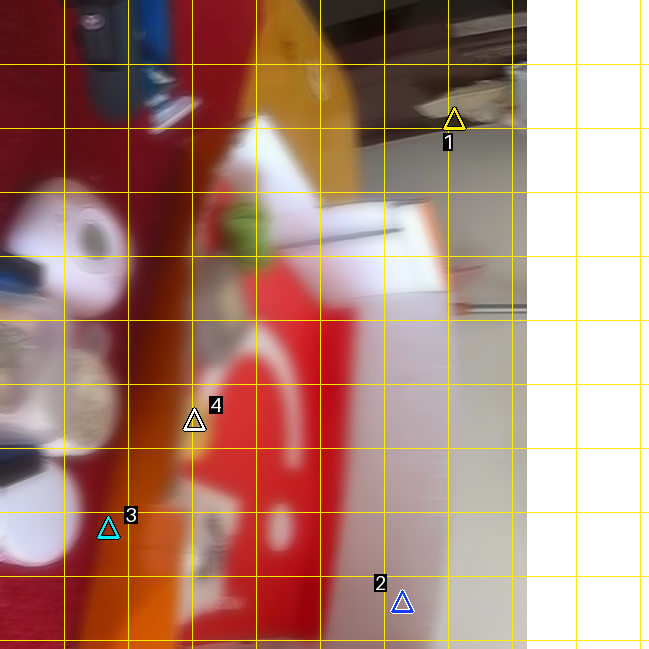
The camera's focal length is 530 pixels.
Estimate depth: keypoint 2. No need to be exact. In camera coordinates, keypoint 2 has a depth of 28 centimetres.
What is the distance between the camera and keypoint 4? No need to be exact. The distance between the lens and keypoint 4 is 21 centimetres.
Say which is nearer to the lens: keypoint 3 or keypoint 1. For keypoint 3 versus keypoint 1, closer to the camera is keypoint 3.
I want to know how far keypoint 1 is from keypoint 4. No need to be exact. The distance from keypoint 1 to keypoint 4 is 135 centimetres.
